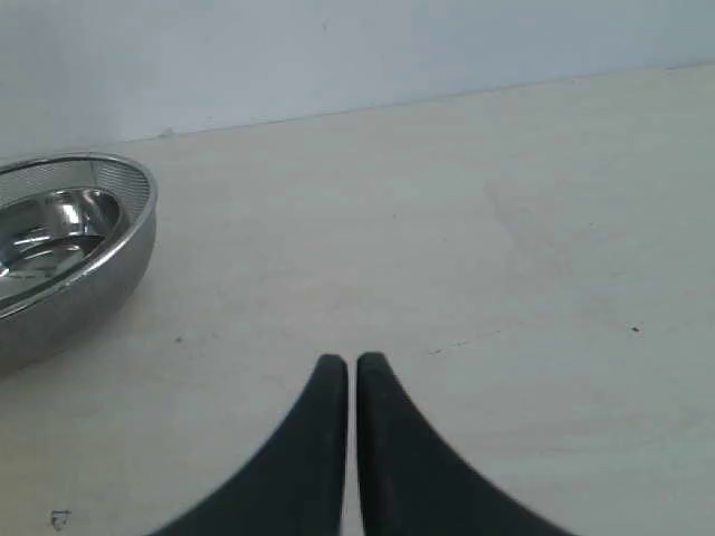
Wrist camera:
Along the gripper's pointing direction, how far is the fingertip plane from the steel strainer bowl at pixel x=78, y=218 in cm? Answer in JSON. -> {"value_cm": 30.6}
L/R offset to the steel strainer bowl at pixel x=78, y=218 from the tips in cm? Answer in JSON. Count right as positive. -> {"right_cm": -20.8}
